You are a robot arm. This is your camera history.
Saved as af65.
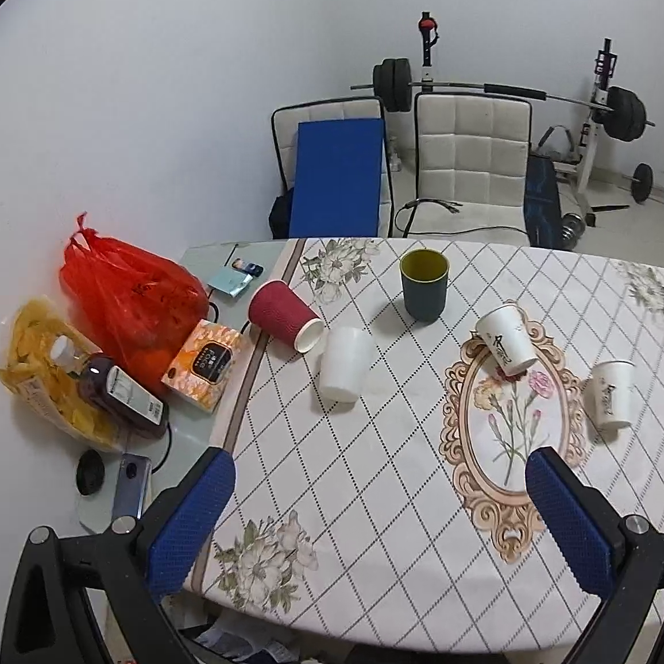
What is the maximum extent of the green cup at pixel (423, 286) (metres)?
0.121 m.

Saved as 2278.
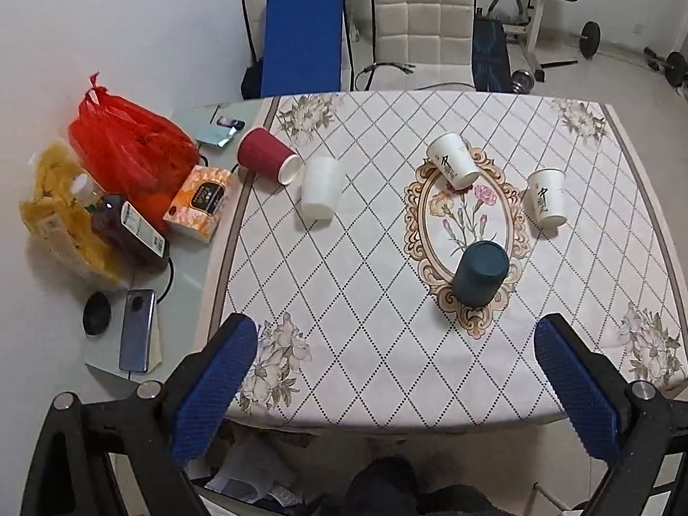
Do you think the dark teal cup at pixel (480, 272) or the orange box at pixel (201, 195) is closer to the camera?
The dark teal cup.

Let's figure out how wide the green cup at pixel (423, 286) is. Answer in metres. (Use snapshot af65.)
0.067 m.

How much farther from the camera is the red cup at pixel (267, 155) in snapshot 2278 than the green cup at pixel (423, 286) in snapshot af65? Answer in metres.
0.123 m.

